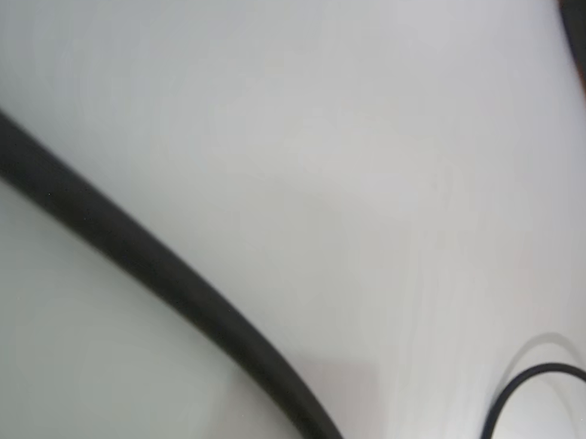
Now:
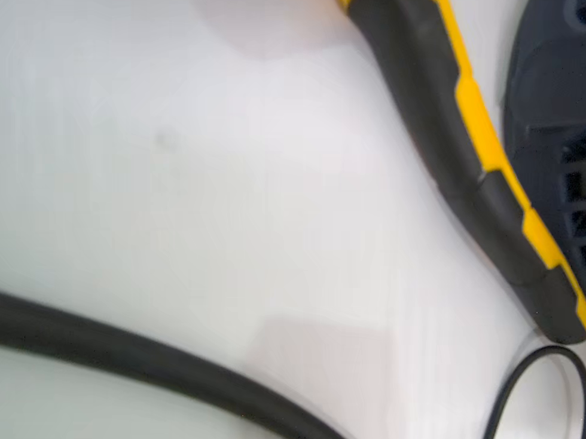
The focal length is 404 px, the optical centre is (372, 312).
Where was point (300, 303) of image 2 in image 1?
[454, 34]
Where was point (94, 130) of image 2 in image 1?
out of view
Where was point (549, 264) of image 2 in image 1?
out of view
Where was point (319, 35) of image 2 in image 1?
out of view
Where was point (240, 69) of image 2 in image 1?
out of view
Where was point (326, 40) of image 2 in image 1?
out of view
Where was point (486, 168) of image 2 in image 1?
out of view
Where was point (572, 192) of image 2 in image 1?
out of view
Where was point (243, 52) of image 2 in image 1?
out of view
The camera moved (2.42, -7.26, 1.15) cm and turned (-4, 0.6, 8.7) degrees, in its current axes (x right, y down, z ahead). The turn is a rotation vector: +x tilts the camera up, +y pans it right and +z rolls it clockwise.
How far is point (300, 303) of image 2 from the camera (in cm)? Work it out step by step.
In image 1: (454, 34)
Lens distortion: small, but non-square pixels can throw off triangulation
Depth ≈ 8.5 cm
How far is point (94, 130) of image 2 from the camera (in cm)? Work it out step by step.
In image 1: out of view, so can't triangulate
Depth ≈ 6.1 cm
